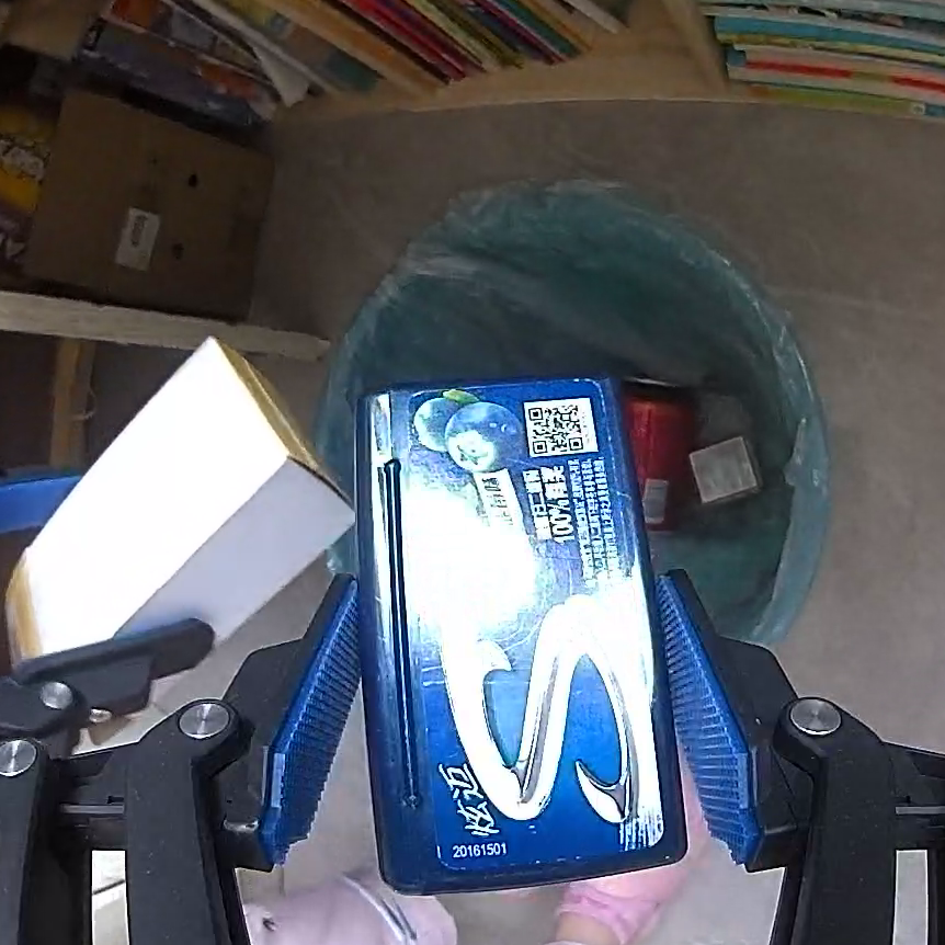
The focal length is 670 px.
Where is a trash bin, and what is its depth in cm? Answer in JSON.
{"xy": [576, 276], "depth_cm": 33.4}
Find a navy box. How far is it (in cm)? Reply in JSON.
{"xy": [521, 747], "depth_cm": 9.6}
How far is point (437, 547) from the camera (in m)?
0.110
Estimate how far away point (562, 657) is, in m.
0.103
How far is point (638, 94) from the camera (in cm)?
53.1
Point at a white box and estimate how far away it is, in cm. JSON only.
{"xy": [211, 504], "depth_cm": 15.0}
